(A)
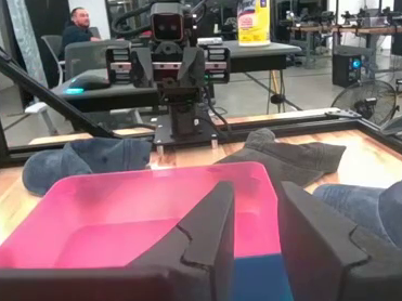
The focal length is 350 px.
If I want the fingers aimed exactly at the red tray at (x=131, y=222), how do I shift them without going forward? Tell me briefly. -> About 134 millimeters left and 212 millimeters down.
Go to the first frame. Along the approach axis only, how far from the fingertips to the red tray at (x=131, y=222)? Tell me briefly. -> 294 millimeters forward.
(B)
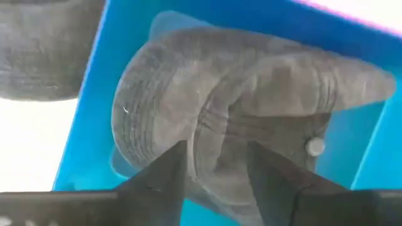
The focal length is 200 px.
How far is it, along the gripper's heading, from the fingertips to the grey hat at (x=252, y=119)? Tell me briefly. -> Something like 45 millimeters.
